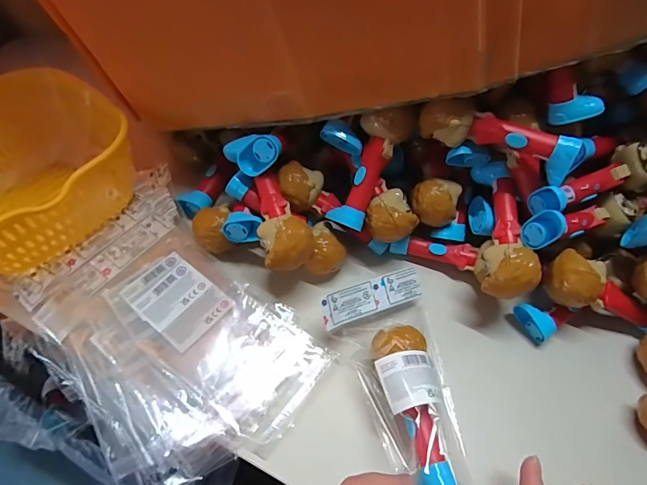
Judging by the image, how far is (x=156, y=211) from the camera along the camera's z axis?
1.331 feet

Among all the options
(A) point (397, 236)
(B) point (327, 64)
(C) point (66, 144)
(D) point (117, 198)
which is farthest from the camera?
(C) point (66, 144)

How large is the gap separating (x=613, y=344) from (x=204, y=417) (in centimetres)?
35.9

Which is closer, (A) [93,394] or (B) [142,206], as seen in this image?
(A) [93,394]

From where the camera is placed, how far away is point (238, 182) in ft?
1.169

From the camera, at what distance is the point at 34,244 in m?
0.342

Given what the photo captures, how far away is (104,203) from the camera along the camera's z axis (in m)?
0.379

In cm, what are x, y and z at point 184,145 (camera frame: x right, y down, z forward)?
(-13.9, -9.7, 41.7)

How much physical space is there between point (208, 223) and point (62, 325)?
5.79 inches

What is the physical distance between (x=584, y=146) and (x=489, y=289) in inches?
5.55

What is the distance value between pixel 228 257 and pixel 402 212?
0.171 m

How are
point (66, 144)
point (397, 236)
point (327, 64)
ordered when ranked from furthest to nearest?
point (66, 144) > point (397, 236) > point (327, 64)

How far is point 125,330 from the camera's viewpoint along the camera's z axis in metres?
0.342

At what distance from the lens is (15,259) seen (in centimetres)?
34.1

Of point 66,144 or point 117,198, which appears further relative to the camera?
point 66,144

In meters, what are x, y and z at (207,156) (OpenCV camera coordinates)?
(-0.118, -0.088, 0.423)

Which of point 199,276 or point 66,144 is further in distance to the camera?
point 66,144

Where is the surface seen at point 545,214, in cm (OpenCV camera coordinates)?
(17.3, -2.1, 29.8)

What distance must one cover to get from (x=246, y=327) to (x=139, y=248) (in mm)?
132

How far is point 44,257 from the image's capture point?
360 millimetres

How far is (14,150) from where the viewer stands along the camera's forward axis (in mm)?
439

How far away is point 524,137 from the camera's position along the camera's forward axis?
30.3 centimetres

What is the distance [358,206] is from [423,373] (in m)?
0.149
